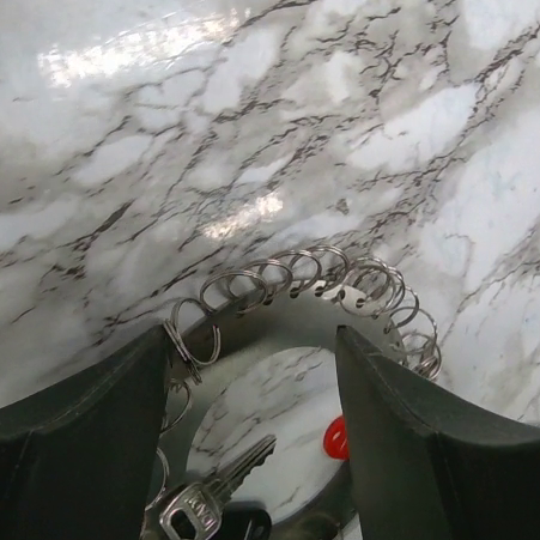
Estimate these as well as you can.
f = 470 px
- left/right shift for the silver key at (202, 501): Left 0.7 inches.
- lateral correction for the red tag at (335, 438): Right.
